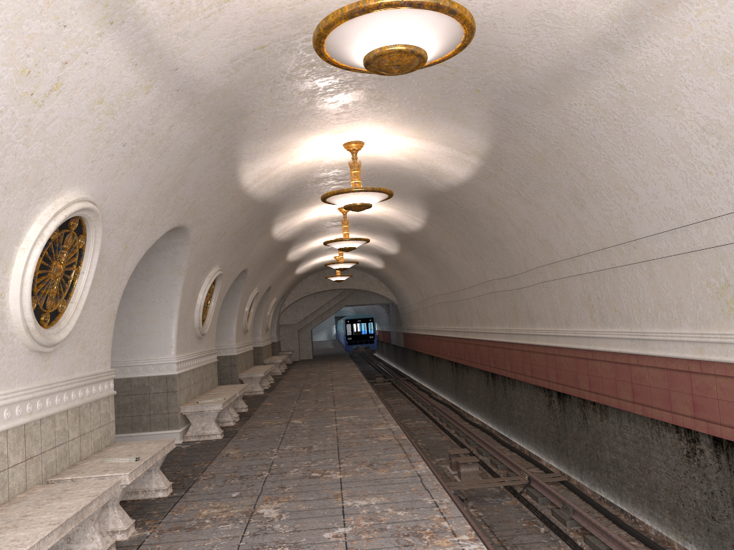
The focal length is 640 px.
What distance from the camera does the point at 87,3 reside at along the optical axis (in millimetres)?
3470

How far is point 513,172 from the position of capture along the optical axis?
317 inches

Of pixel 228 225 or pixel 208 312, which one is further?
pixel 208 312

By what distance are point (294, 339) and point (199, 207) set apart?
71.4 feet

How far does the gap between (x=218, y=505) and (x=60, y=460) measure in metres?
1.38

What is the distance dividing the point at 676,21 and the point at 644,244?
2.73 m

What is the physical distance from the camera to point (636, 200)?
6.15 m

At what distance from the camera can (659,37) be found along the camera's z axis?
4386 mm

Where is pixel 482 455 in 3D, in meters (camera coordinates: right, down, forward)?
(2.08, 3.25, 11.42)

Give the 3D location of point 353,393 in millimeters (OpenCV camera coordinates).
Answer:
(-290, 2591, 13882)

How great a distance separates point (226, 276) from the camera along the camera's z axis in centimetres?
1202

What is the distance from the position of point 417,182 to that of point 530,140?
12.4ft

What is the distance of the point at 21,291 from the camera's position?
14.1ft

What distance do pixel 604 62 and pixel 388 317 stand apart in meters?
29.8

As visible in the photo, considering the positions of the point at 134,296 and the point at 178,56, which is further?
the point at 134,296

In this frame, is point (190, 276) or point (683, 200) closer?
point (683, 200)

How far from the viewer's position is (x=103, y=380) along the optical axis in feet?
20.0

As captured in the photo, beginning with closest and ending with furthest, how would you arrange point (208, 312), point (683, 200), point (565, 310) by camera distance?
point (683, 200)
point (565, 310)
point (208, 312)

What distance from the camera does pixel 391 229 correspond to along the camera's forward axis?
51.5 feet

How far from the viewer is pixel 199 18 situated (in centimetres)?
435

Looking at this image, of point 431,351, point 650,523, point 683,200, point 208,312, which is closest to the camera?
point 683,200

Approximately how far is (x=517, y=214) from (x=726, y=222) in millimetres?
4080

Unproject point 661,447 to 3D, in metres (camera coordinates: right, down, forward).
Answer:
(3.17, 1.86, 6.84)
